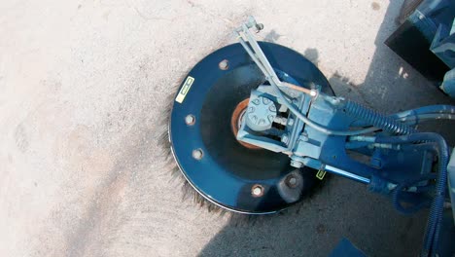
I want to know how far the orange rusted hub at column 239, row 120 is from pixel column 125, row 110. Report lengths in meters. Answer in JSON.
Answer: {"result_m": 0.53}
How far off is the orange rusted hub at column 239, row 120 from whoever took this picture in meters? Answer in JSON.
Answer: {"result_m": 2.86}
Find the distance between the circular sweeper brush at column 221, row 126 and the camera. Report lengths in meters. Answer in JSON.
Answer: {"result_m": 2.85}
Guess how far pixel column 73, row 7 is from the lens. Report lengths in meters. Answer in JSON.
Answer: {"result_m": 3.21}
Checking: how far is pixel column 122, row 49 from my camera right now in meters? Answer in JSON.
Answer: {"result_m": 3.12}
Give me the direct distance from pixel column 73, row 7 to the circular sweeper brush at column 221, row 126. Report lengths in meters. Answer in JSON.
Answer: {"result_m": 0.94}
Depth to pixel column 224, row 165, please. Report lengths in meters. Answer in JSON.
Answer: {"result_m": 2.79}
